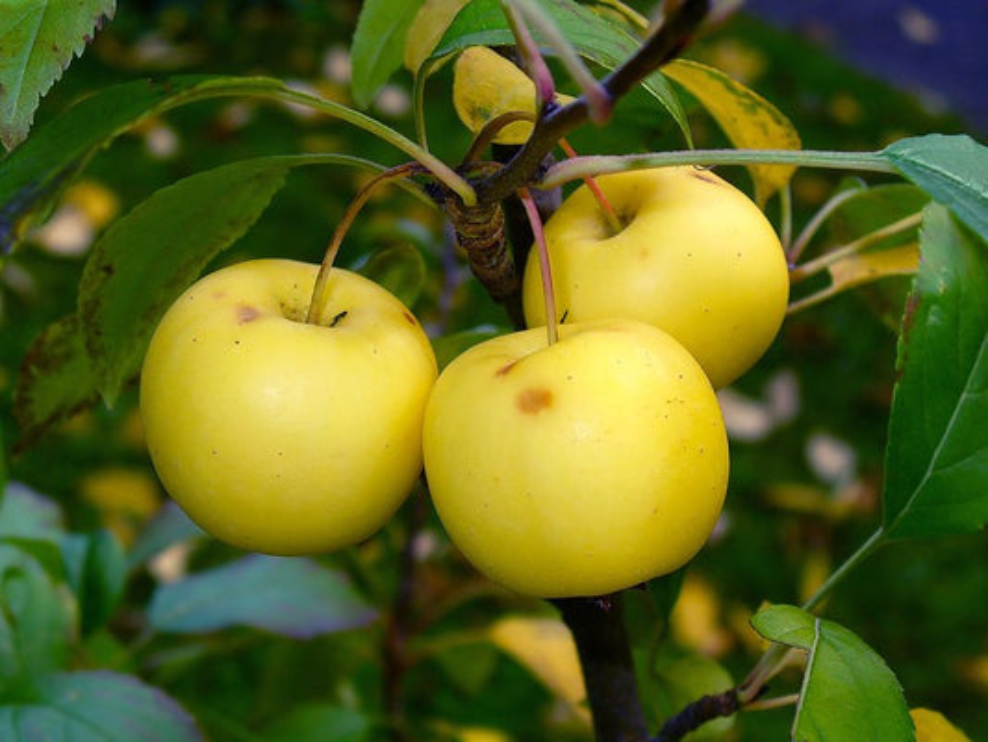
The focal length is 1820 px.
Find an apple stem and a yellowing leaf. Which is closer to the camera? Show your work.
Apple stem: at (342, 232), depth ≈ 33.7 cm
Yellowing leaf: at (740, 119), depth ≈ 37.5 cm
Compare the depths: 33.7 < 37.5
Answer: apple stem
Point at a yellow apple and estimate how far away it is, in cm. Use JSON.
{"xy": [575, 459], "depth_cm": 30.8}
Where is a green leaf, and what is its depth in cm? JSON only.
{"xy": [171, 255], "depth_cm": 35.0}
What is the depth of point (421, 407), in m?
0.332
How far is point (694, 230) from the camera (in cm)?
33.8
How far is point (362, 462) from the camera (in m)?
0.323
